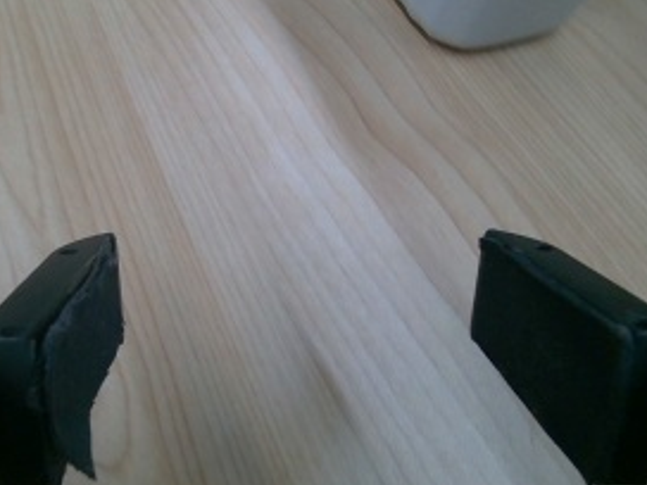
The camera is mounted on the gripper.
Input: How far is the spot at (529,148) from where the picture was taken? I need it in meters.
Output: 0.189 m, roughly.
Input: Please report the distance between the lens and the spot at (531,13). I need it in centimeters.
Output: The camera is 18.3 cm from the spot at (531,13).
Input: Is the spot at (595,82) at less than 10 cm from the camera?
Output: No
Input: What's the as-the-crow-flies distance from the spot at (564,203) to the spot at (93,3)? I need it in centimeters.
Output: roughly 17.5 cm
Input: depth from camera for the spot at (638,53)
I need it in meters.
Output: Maybe 0.223 m.
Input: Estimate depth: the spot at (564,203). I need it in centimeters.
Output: 18.3 cm.
